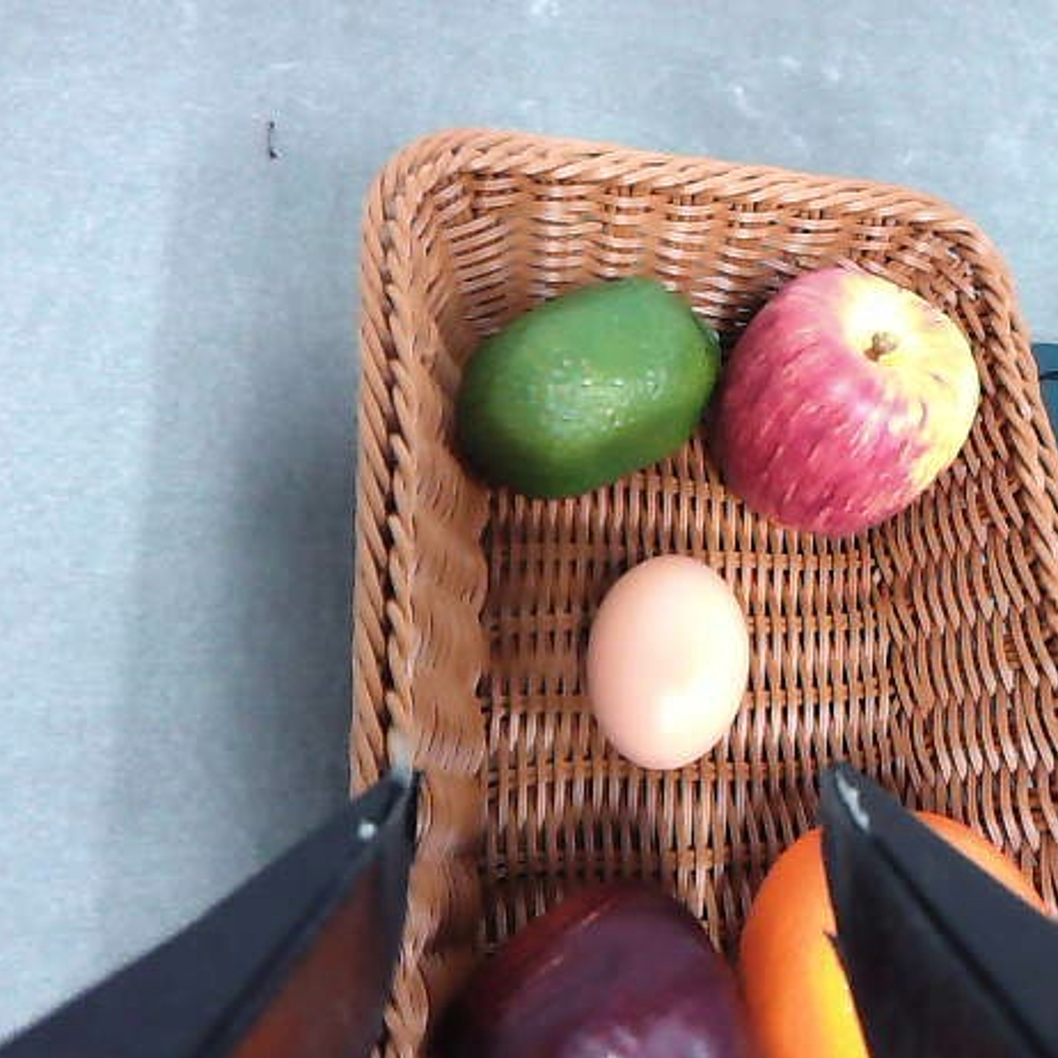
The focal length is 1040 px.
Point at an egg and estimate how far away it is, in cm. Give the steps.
Location: (669, 635)
Edges: (667, 557), (667, 768)
Size in the image = 768 - 557 = 211 px
Actual size ~ 5.7 cm
Depth = focal length * actual size / size in the image = 1040 * 5.7 / 211 = 28.1 cm
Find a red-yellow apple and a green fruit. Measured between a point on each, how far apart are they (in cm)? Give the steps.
Red-yellow apple: pixel (853, 388), depth ~ 27.5 cm
Green fruit: pixel (591, 388), depth ~ 27.4 cm
Offset in the image plane ~ 6.9 cm
Depth offset = 27.5 - 27.4 = 0.1 cm
Distance = sqrt(offset in the image plane**2 + depth offset**2) = sqrt(6.9**2 + 0.1**2) = 6.9 cm
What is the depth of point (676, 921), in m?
0.232
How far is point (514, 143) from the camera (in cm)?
29.8
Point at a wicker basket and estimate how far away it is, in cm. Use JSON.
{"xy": [928, 653], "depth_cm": 31.9}
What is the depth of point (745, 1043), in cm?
22.5
